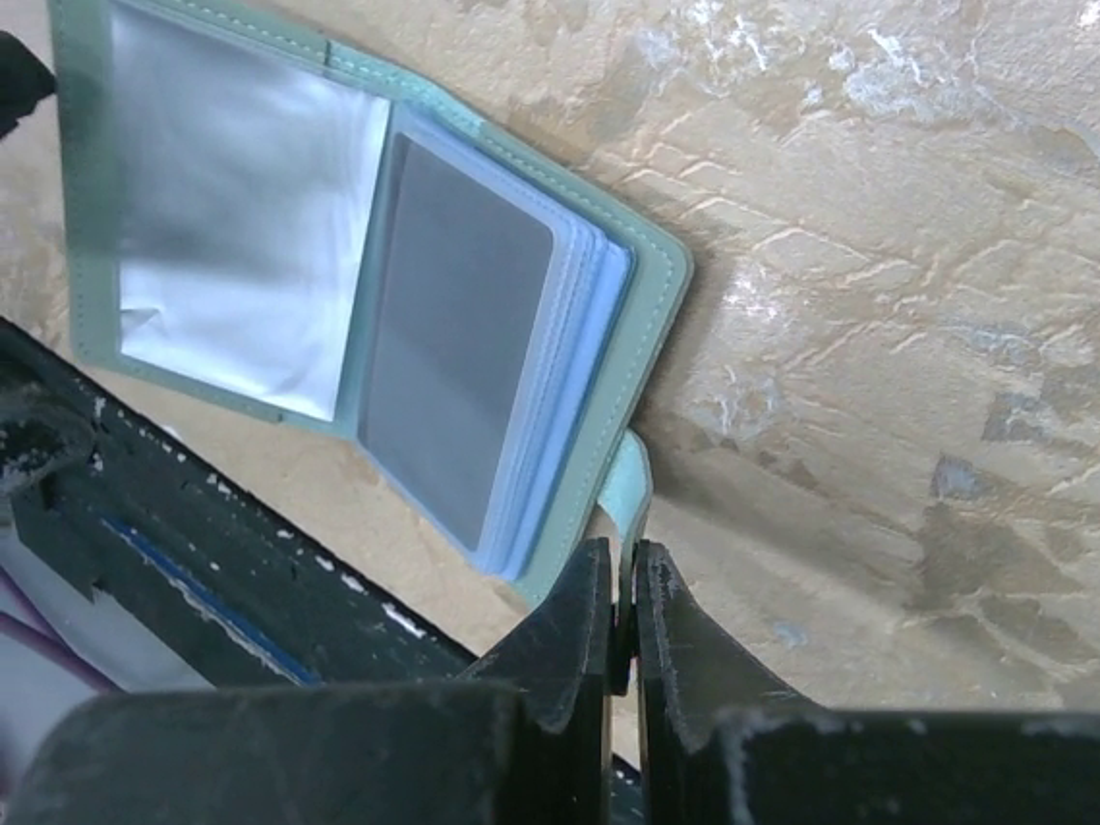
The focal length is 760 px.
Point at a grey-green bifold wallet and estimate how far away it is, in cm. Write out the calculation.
Location: (312, 244)
Edge pixels: (60, 115), (626, 420)
Size in pixels = √((626 - 60)² + (420 - 115)²) = 643 px
Actual size ≈ 14.8 cm
Depth = focal length × actual size / size in pixels = 760 × 14.8 / 643 = 17.5 cm
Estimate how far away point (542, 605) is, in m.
0.11
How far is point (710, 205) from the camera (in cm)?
14.6
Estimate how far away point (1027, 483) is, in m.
0.14
